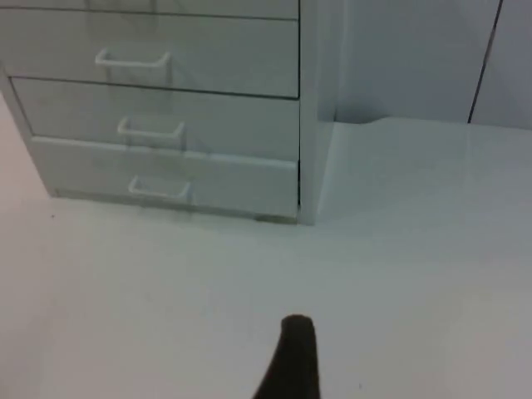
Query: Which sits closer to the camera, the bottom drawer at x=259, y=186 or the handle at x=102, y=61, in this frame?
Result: The closer one is the handle.
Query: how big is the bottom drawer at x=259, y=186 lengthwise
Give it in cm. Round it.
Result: My estimate is 32 cm.
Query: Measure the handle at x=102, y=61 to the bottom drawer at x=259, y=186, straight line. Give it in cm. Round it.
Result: Best guess: 21 cm.
